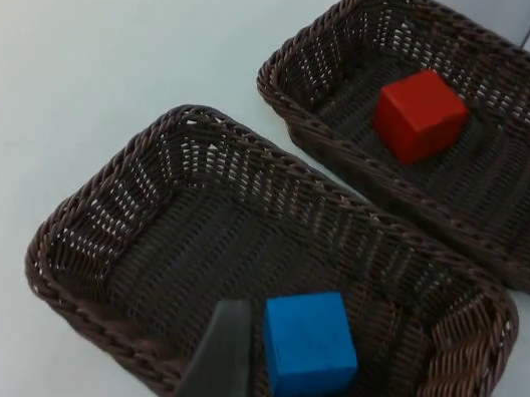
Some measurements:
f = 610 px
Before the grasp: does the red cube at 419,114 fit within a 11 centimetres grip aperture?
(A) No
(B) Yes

(B) Yes

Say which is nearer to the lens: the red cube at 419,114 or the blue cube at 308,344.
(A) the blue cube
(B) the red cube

(A) the blue cube

